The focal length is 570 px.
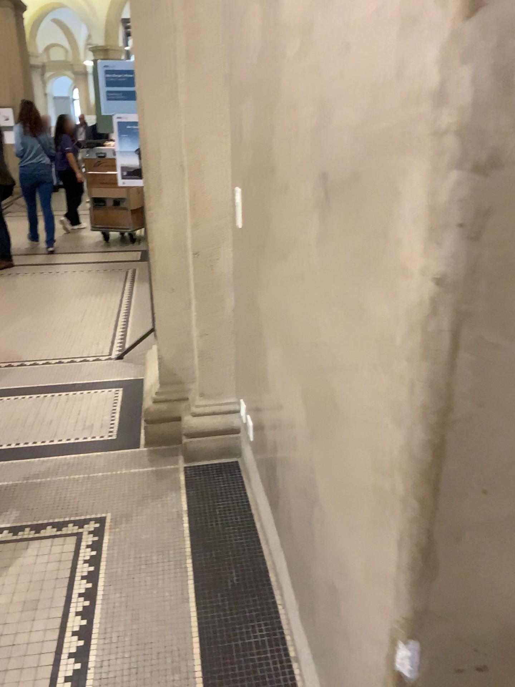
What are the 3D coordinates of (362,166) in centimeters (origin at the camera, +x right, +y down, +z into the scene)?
(15, -26, 84)

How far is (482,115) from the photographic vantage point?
571mm

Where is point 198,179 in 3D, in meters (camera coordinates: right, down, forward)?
(-0.24, -0.65, 2.31)

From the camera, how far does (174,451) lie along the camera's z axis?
2.72 m

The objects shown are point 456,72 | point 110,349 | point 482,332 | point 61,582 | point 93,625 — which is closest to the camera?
point 456,72

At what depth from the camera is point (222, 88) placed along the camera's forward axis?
2176 millimetres

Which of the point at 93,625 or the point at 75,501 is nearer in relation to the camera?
the point at 93,625

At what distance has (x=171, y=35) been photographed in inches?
87.6

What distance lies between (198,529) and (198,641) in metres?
0.52

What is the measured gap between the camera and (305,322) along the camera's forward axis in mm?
1263

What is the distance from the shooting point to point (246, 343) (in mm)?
2207

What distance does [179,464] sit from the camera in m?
2.63

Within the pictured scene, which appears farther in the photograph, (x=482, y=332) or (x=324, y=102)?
(x=324, y=102)

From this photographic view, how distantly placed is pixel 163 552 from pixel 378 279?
5.34 ft

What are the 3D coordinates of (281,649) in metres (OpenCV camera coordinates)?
(0.07, 0.91, 1.69)

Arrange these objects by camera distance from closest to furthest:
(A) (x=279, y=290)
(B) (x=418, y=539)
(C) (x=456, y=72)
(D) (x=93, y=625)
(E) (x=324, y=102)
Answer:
(C) (x=456, y=72)
(B) (x=418, y=539)
(E) (x=324, y=102)
(A) (x=279, y=290)
(D) (x=93, y=625)

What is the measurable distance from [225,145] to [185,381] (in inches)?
42.8

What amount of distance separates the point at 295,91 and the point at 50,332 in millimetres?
3557

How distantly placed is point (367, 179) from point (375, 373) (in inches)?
10.9

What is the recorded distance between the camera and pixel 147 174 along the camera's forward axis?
246 centimetres

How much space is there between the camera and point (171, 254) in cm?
253

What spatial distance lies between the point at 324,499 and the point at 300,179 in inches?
26.7

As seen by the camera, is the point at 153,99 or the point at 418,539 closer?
the point at 418,539
